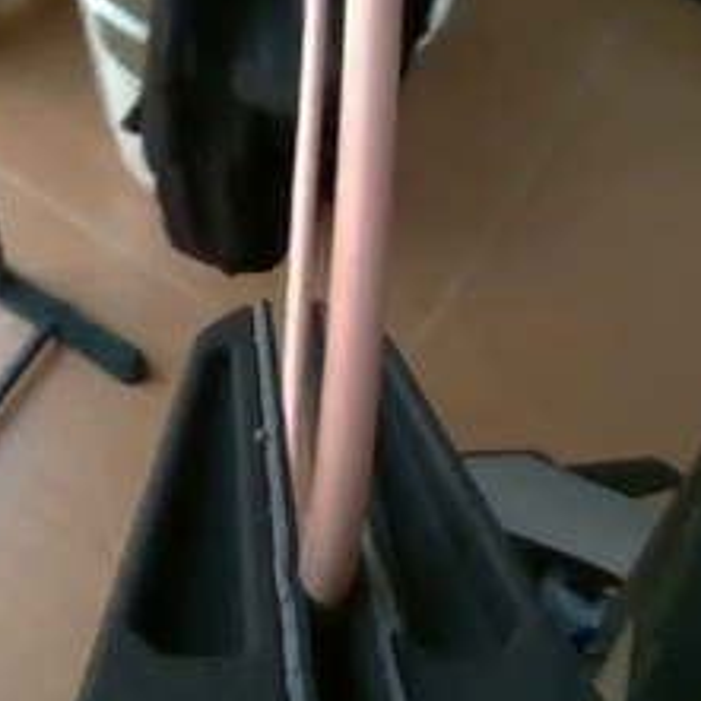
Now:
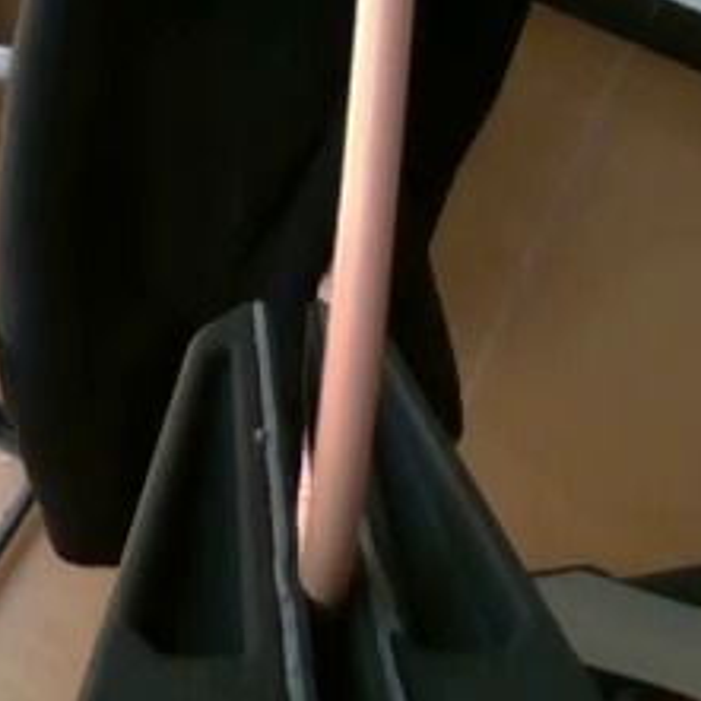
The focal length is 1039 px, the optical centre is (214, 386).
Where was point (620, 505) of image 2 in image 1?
[580, 413]
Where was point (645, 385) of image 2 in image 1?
[619, 304]
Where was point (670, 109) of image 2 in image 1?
[679, 43]
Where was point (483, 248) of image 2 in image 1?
[481, 162]
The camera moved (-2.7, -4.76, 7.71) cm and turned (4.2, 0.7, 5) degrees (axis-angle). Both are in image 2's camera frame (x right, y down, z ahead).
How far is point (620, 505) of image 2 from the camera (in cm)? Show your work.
Match in image 1: (580, 413)
Lens distortion: small
With the camera's turn undone = (580, 413) rotated by (-4.2, -0.7, -5) degrees = (571, 458)
Parallax in x = 571 − 620 = -49 px
Pixels from centre = 571 − 214 = 357 px
Depth = (focal length × move right − pixels from centre × move ahead) ÷ parallax = (1039 × (-2.7) − 357 × 7.71) ÷ (-49) = (-2805.3 − 2752.47) ÷ (-49) = -5557.77 ÷ (-49) = 113.4 cm
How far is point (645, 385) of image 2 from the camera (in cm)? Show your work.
Match in image 1: (619, 304)
Lens distortion: small
With the camera's turn undone = (619, 304) rotated by (-4.2, -0.7, -5) degrees = (597, 346)
Parallax in x = 597 − 645 = -48 px
Pixels from centre = 597 − 214 = 383 px
Depth = (focal length × move right − pixels from centre × move ahead) ÷ parallax = (1039 × (-2.7) − 383 × 7.71) ÷ (-48) = (-2805.3 − 2952.93) ÷ (-48) = -5758.23 ÷ (-48) = 120.0 cm
